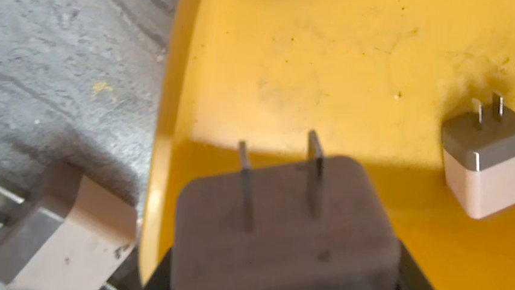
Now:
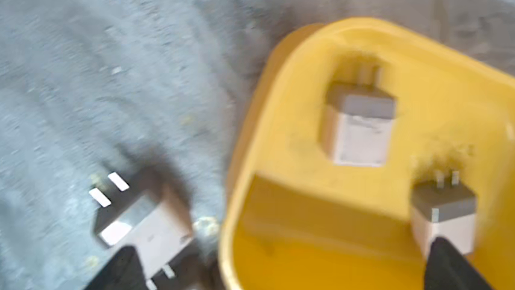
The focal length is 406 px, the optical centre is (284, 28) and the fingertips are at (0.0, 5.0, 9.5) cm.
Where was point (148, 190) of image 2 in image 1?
[47, 198]
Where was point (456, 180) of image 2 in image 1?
[503, 108]
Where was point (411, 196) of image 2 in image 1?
[442, 137]
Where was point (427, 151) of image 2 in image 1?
[459, 75]
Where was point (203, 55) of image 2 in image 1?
out of view
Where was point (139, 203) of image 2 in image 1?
[38, 217]
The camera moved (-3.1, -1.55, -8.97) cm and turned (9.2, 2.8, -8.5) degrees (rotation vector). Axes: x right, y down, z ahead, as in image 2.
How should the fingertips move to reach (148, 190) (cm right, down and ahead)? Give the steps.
In image 1: (47, 198)
Lens distortion: small
With the camera's turn undone = (47, 198) rotated by (-9.2, -2.8, 8.5) degrees = (-32, 244)
Shift in x = -32 - 148 = -180 px
Pixels from centre = -32 - 284 = -316 px
Depth = (focal length · move right - pixels from centre · move ahead) / shift = (406 · (-3.1) - (-316) · (-8.97)) / (-180) = (-1258.6 - 2834.52) / (-180) = -4093.12 / (-180) = 22.7 cm
Right of the camera ≈ -7.6 cm
Down from the camera ≈ 8.5 cm
Offset = (right, down, depth) - fingertips = (-7.6, 8.5, 22.7) - (0.0, 5.0, 9.5) = (-7.6, 3.5, 13.2) cm
Between the fingers? no
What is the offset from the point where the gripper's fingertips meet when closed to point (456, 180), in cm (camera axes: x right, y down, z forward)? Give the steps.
In image 1: (503, 108)
Lens distortion: small, but non-square pixels can throw off triangulation
Depth by eye ≈ 31.1 cm
Right of the camera ≈ 13.2 cm
Down from the camera ≈ 10.9 cm
Offset = (right, down, depth) - fingertips = (13.2, 10.9, 31.1) - (0.0, 5.0, 9.5) = (13.2, 5.9, 21.6) cm
Between the fingers? no
